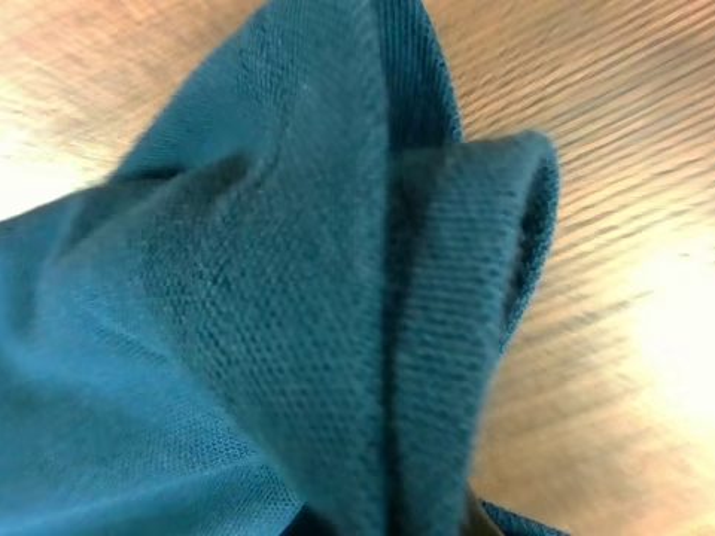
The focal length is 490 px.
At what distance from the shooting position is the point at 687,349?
127 millimetres

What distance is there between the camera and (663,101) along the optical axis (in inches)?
4.34

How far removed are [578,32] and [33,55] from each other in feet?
0.42

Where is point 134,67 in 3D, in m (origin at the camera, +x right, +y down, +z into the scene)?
(-0.052, -0.047, 0.118)

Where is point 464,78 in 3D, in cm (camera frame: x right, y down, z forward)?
(2.5, -4.5, 11.2)

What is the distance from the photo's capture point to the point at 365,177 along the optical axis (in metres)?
0.09

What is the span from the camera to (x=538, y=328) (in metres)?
0.13

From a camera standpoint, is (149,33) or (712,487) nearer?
(149,33)

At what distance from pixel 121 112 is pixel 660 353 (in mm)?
155

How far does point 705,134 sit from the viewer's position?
111 mm

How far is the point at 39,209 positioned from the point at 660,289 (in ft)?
0.54

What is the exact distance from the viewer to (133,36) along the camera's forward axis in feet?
0.38

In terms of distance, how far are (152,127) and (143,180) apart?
13 millimetres

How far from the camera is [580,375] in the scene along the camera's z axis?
0.13 m

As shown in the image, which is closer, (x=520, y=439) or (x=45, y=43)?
(x=45, y=43)

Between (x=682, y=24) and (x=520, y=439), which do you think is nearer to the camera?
(x=682, y=24)

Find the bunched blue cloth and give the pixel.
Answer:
[313,298]

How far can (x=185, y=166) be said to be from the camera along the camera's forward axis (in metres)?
0.12
